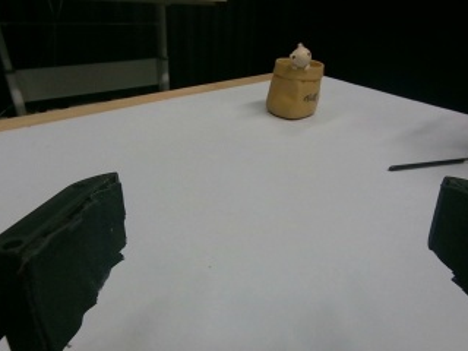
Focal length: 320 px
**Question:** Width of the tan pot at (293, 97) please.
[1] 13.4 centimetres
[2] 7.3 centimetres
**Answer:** 2

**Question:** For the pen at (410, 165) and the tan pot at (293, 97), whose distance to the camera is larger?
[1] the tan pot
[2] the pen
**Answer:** 1

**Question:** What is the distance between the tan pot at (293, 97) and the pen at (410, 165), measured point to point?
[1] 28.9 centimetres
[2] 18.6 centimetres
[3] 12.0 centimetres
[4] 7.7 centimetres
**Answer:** 2

